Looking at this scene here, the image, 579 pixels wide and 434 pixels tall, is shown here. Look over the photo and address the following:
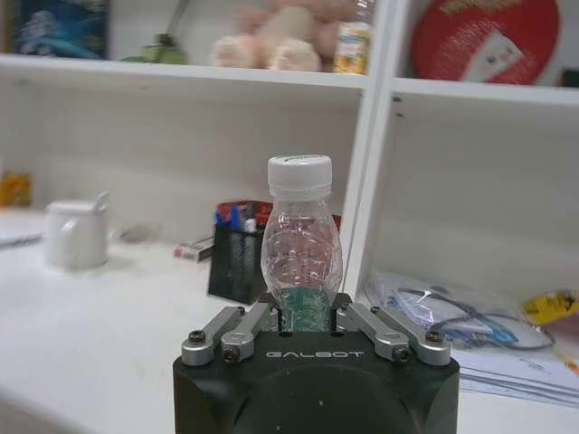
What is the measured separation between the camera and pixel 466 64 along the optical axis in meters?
0.583

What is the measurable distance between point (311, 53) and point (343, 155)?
246mm

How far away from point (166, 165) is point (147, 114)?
14.1 cm

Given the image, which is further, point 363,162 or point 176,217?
point 176,217

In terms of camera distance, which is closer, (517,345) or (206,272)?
(517,345)

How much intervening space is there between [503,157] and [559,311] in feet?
0.908

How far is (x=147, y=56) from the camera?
0.829 meters

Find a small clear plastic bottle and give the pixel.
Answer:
(302, 243)

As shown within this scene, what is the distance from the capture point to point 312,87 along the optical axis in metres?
0.526

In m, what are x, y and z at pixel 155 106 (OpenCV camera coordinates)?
(-0.327, -0.287, 0.886)

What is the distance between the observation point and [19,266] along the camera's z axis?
21.11 inches

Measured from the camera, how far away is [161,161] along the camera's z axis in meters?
0.897

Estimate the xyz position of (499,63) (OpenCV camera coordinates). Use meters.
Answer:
(0.347, -0.254, 0.566)

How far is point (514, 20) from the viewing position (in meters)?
0.554

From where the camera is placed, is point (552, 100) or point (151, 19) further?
point (151, 19)

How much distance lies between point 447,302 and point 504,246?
0.235m

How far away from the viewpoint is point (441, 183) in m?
0.687

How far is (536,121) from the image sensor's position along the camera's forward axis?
529mm
